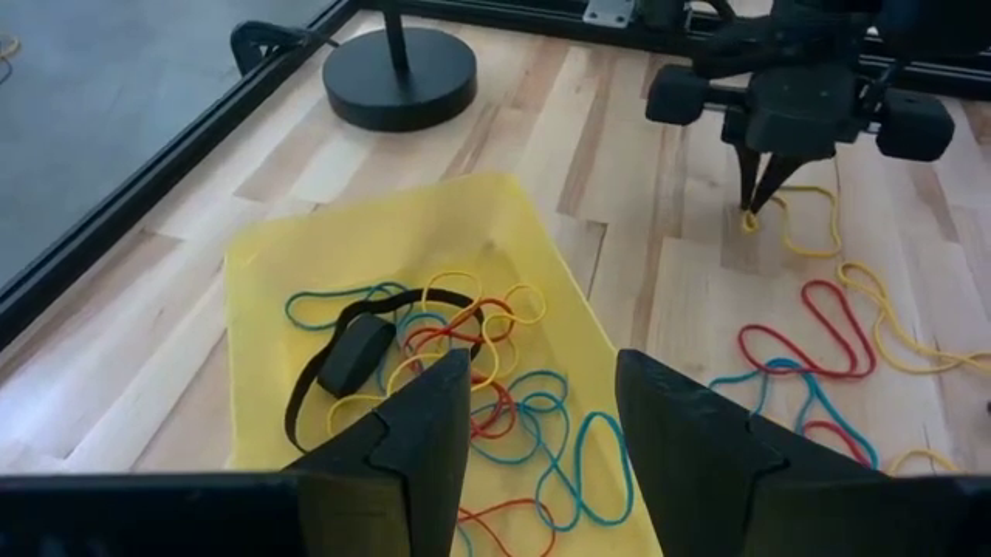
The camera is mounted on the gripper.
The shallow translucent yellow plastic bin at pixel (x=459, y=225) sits 14 inches from the camera.
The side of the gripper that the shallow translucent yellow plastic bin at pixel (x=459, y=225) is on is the left.
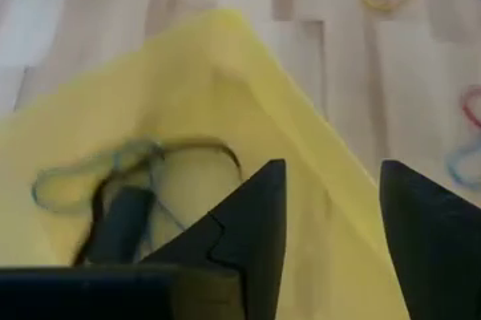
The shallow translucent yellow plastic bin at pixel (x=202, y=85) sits 13 inches from the camera.
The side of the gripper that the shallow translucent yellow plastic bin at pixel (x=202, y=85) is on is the left.
